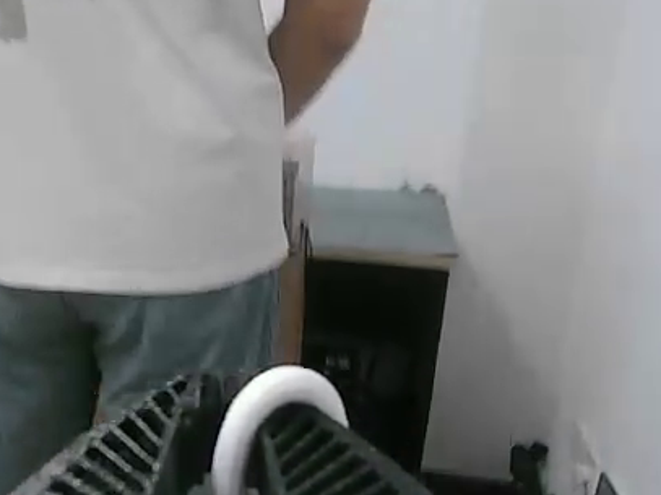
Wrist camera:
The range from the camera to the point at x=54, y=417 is 2.3 feet.
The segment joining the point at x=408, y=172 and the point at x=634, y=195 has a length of 1.6 feet.
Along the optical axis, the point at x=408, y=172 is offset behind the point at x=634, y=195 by 1.2 feet.
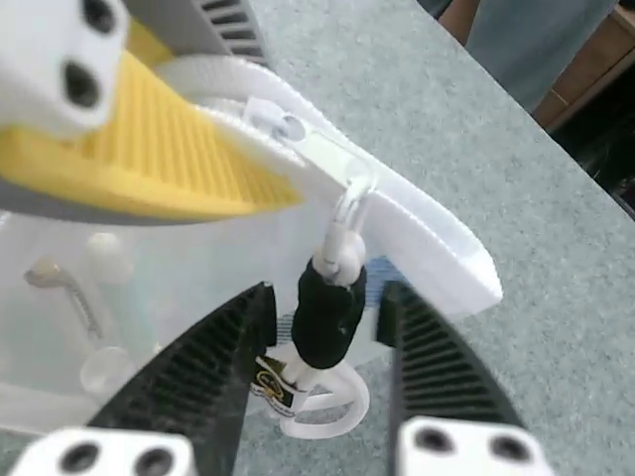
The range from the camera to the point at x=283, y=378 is 0.5 feet.
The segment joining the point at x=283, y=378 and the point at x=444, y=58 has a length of 1.4 feet.
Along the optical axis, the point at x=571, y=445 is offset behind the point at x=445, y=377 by 0.7 feet.
